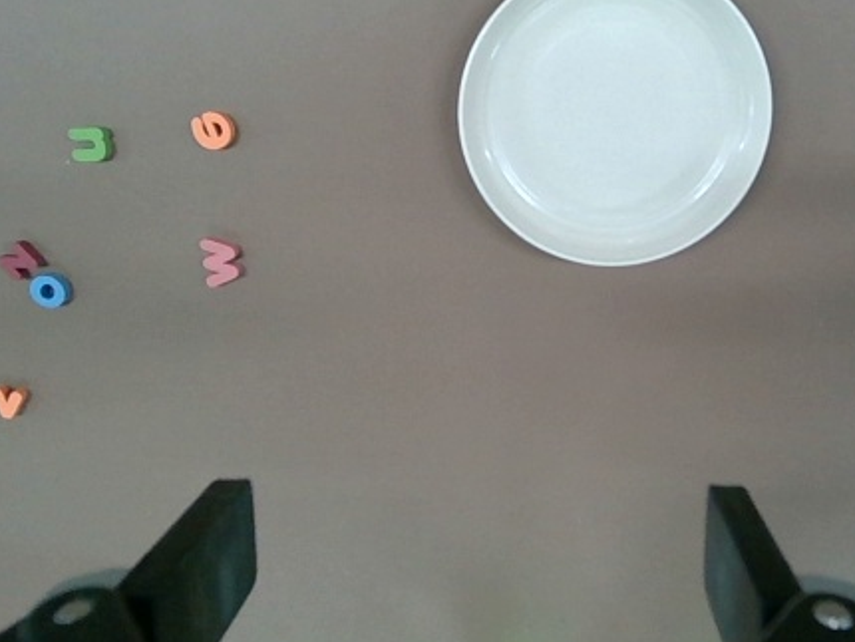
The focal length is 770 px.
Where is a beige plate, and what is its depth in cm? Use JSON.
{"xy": [615, 110], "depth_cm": 50.6}
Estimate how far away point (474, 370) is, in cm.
56.6
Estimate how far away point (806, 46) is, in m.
0.50
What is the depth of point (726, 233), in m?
0.53
